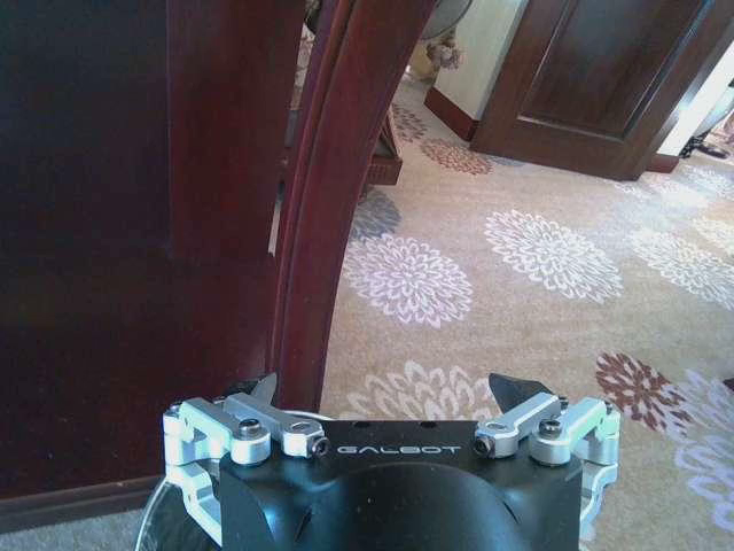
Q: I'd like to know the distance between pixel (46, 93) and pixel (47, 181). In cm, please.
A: I'd say 13.3 cm.
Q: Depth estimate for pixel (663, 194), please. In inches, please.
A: I'd estimate 79.2 in.
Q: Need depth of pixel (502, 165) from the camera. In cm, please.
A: Somewhere near 178.5 cm.
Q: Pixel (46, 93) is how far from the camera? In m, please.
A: 0.598 m, roughly.
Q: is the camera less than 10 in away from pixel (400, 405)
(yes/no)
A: no
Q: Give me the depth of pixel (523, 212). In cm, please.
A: I'd say 148.9 cm.
